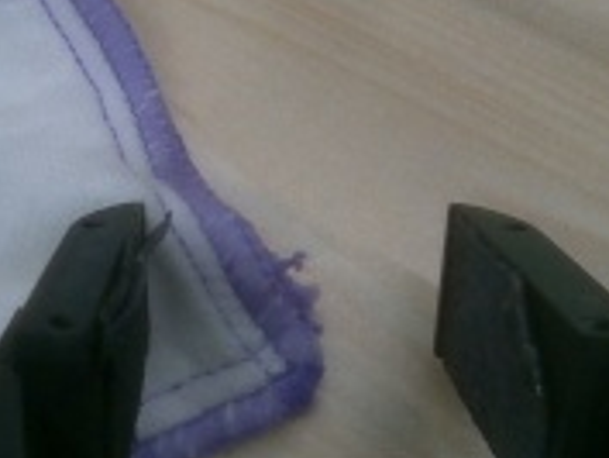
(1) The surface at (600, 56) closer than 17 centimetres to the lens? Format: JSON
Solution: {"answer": true}
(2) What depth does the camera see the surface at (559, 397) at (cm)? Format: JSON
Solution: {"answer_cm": 7.1}
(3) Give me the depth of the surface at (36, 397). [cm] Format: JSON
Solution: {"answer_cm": 6.6}
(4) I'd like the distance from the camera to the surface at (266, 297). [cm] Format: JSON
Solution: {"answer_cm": 11.3}
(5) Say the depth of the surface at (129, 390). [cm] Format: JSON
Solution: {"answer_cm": 7.8}
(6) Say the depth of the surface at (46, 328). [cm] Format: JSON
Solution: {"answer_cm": 6.7}
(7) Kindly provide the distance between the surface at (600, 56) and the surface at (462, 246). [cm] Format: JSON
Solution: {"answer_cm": 6.3}
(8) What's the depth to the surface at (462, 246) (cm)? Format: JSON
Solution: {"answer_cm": 9.1}
